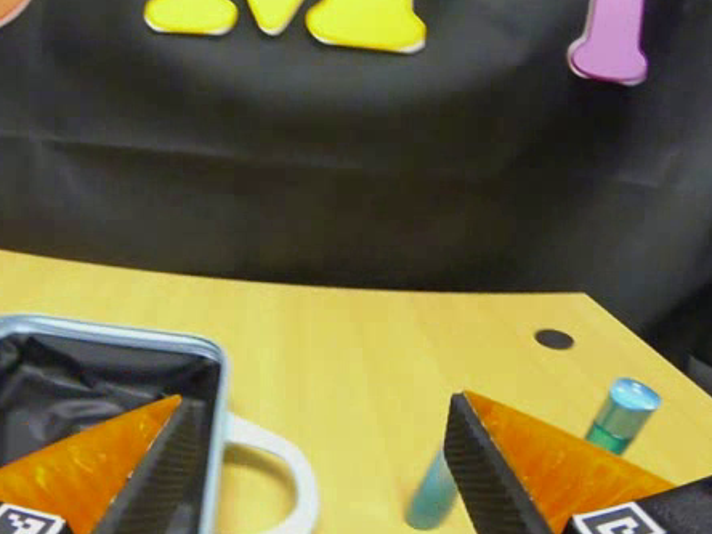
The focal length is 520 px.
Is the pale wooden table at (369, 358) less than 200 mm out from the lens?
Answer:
no
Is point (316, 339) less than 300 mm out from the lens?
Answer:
no
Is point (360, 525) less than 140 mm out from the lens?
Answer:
no
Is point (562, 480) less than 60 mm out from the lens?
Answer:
no
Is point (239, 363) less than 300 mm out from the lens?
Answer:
no
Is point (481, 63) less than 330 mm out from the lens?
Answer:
no
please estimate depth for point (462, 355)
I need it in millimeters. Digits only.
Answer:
554
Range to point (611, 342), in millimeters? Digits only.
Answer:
602
